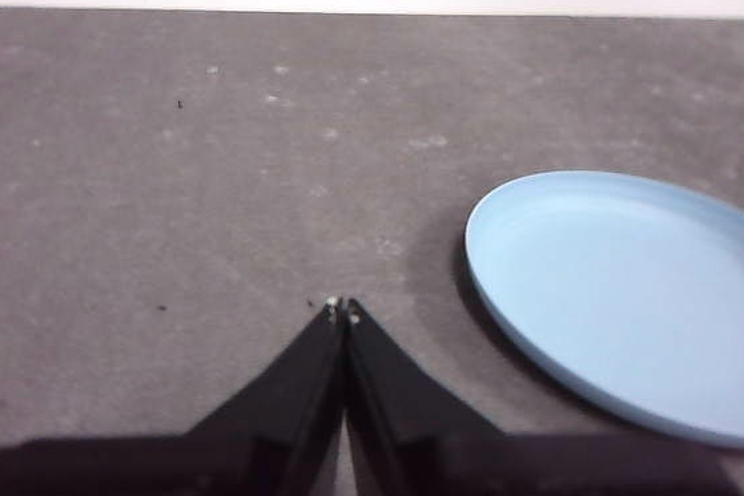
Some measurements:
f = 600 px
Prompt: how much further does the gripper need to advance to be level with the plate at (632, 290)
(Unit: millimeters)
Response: 182 millimeters.

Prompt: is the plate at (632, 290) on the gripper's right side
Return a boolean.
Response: True

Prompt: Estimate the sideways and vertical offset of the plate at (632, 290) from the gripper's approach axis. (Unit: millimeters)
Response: Right: 160 millimeters / down: 94 millimeters.

